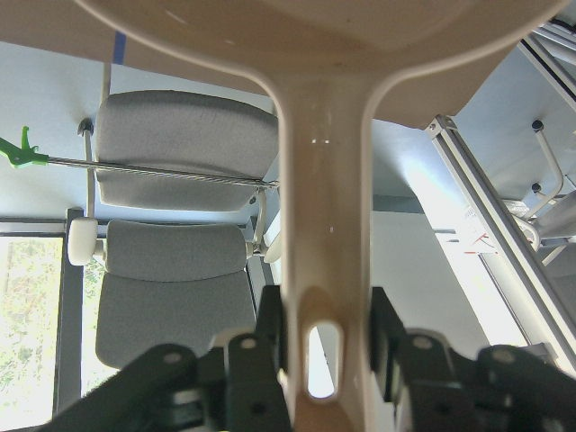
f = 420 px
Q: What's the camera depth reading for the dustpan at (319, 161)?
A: 13.8 centimeters.
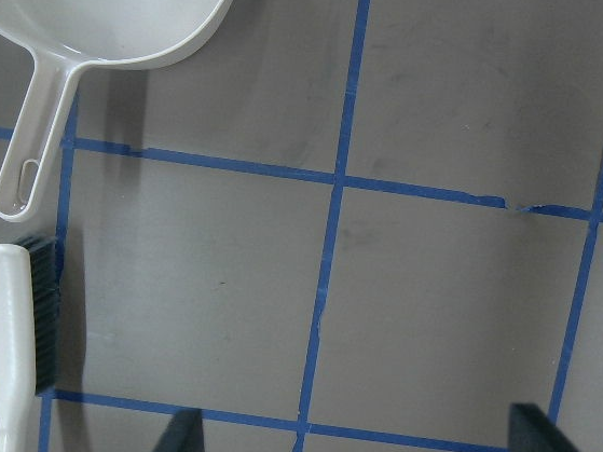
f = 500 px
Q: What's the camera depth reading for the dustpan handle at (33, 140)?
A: 42.2 centimeters.
